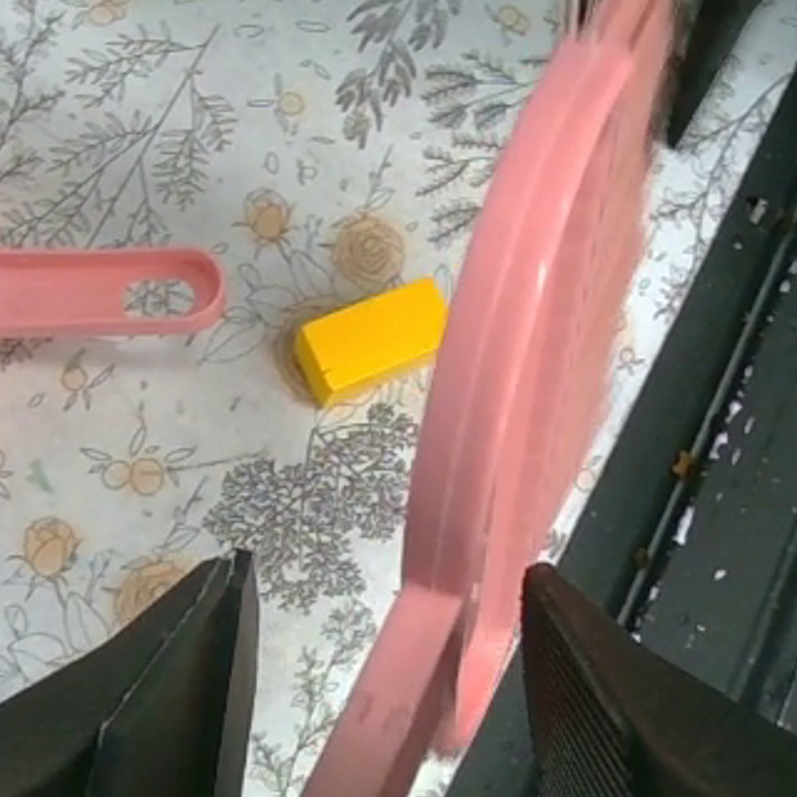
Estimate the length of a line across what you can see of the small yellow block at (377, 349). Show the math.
Physical size: about 2.7 cm
Edges: (360, 304), (389, 378)
Size in the image = sqrt((389 - 360)^2 + (378 - 304)^2) = 79 px
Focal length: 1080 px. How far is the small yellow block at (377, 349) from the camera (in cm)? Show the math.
Distance from the camera = focal length * physical size / size in the image = 1080 * 2.7 / 79 = 36.9 cm
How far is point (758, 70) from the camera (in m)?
0.450
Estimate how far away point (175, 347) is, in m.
0.376
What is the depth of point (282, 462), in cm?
37.4
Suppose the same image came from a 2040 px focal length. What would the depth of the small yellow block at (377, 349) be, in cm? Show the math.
Distance from the camera = focal length * physical size / size in the image = 2040 * 2.7 / 79 = 69.7 cm
